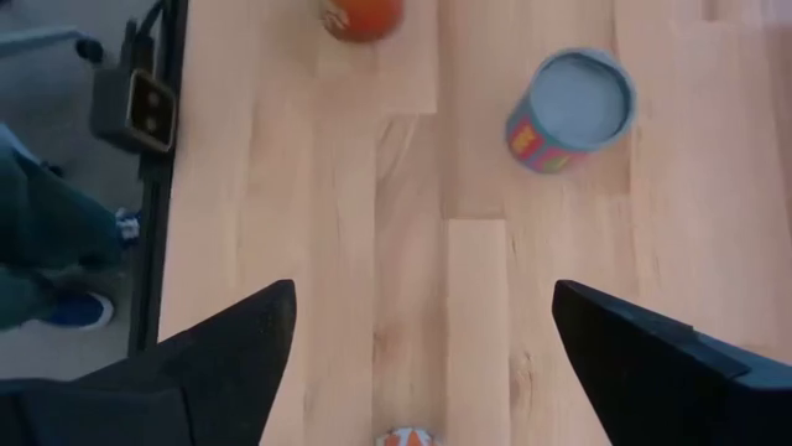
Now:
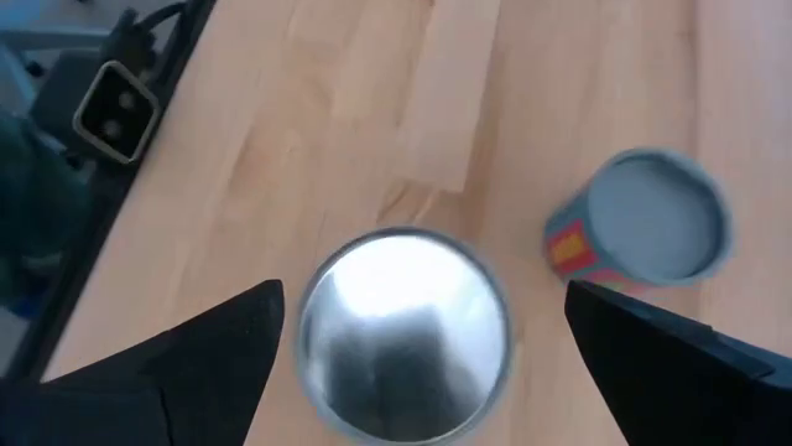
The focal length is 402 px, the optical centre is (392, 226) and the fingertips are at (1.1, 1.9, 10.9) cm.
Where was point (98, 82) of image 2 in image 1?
[133, 88]
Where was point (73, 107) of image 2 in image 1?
[123, 110]
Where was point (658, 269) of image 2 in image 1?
[588, 137]
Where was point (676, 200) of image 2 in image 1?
[593, 83]
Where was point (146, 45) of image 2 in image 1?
[150, 48]
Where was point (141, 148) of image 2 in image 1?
[172, 136]
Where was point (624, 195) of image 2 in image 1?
[556, 89]
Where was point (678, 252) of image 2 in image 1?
[601, 121]
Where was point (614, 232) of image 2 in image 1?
[554, 119]
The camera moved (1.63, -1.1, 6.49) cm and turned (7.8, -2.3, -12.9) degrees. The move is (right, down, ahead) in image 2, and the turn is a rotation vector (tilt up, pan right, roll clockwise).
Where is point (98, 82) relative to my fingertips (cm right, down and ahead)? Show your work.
In image 1: (133, 88)
Lens distortion: small
Corrected for the turn = (133, 88) rotated by (-7.8, 2.3, 12.9) degrees = (194, 100)
Shift in x = 194 − 98 = 96 px
Pixels from centre = 194 − 392 = -198 px
Depth = (focal length × move right − pixels from centre × move ahead) / shift = (402 × 1.63 − (-198) × 6.49) / 96 = (655.26 − (-1285.02)) / 96 = 1940.28 / 96 = 20.2 cm
Right of the camera ≈ -15.0 cm
Down from the camera ≈ -7.3 cm
Offset = (right, down, depth) − fingertips = (-15.0, -7.3, 20.2) − (1.1, 1.9, 10.9) = (-16.1, -9.2, 9.3) cm
Between the fingers? no
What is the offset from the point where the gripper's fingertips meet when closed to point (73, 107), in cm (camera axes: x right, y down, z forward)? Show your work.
In image 1: (123, 110)
Lens distortion: small
Corrected for the turn = (123, 110) rotated by (-7.8, 2.3, 12.9) degrees = (180, 118)
Shift in x = 180 − 73 = 107 px
Pixels from centre = 180 − 392 = -212 px
Depth = (focal length × move right − pixels from centre × move ahead) / shift = (402 × 1.63 − (-212) × 6.49) / 107 = (655.26 − (-1375.88)) / 107 = 2031.14 / 107 = 19.0 cm
Right of the camera ≈ -15.3 cm
Down from the camera ≈ -5.7 cm
Offset = (right, down, depth) − fingertips = (-15.3, -5.7, 19.0) − (1.1, 1.9, 10.9) = (-16.4, -7.6, 8.1) cm
Between the fingers? no
